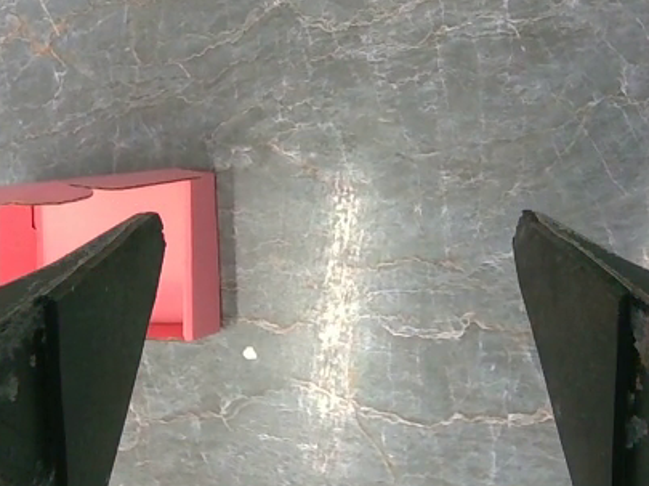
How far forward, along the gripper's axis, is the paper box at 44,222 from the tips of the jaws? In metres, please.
0.119 m
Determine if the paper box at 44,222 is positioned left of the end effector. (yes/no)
Yes
